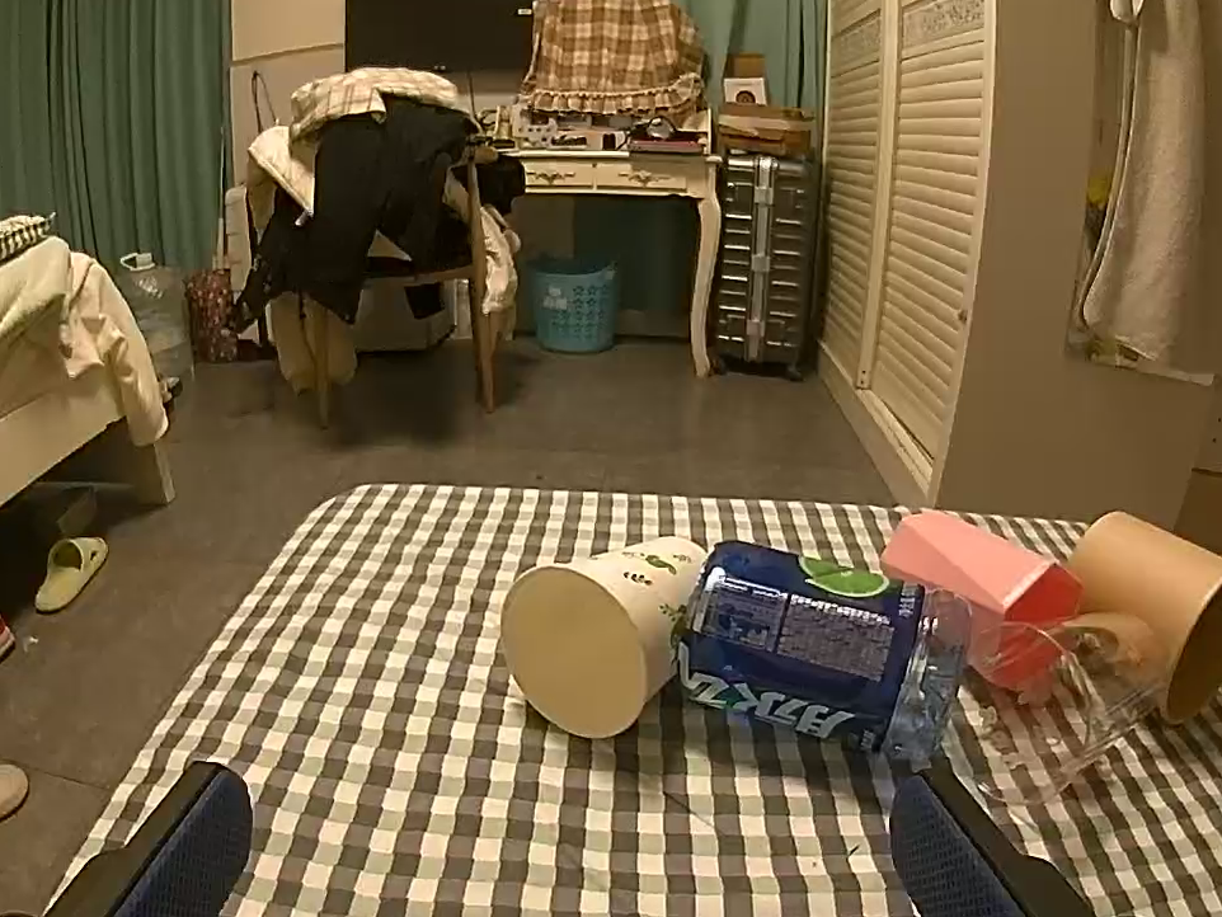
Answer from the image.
A guess about which side of the white paper cup located at [586, 629] the brown paper cup located at [1143, 570] is on turned out incorrect. Which side was guessed, right or left?
left
Wedging a spacer between the brown paper cup located at [1143, 570] and the plastic bottle located at [812, 645], should it be placed just left or right of the brown paper cup located at [1143, 570] in the image?
left
After flipping this image so left swaps with right, is the plastic bottle located at [812, 645] on the left or right?
left
